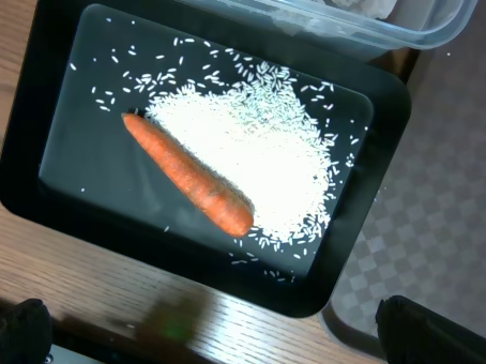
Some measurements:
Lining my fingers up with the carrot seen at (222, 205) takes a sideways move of 0.9 centimetres right.
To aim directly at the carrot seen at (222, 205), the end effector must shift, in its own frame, down.
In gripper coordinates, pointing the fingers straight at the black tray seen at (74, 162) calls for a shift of 11.7 centimetres left and 3.5 centimetres down.
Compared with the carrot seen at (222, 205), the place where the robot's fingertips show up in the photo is lower.
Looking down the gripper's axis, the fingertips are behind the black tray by 20.9 centimetres.
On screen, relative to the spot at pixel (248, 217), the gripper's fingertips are lower.
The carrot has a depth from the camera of 26.7 centimetres.
